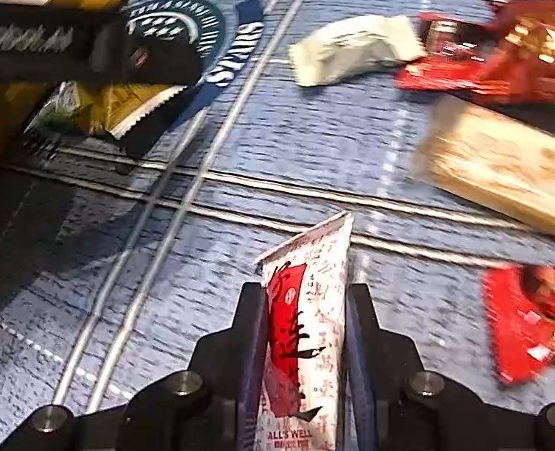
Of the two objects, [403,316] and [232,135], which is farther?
[232,135]

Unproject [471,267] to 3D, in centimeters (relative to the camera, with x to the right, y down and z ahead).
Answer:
(6.0, 1.4, 13.2)

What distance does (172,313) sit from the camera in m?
0.145

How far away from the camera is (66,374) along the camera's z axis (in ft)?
0.461

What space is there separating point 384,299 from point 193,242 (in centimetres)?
6.8

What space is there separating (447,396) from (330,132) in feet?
0.388

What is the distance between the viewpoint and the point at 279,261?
0.139 metres

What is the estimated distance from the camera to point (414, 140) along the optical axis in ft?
0.531

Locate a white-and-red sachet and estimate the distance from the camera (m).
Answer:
(303, 345), 0.113 m

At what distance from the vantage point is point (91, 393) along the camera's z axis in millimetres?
135

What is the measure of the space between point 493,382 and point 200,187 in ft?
0.400

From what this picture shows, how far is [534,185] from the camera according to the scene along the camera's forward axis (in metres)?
0.130

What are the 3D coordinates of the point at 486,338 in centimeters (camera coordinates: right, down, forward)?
(6.0, 3.4, 11.9)

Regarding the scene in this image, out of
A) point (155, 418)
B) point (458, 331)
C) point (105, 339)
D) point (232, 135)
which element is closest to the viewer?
point (155, 418)

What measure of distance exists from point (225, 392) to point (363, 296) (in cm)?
4.5

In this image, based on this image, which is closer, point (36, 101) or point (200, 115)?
point (200, 115)

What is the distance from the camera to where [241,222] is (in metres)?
0.158

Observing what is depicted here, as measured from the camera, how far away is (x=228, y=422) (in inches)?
3.04
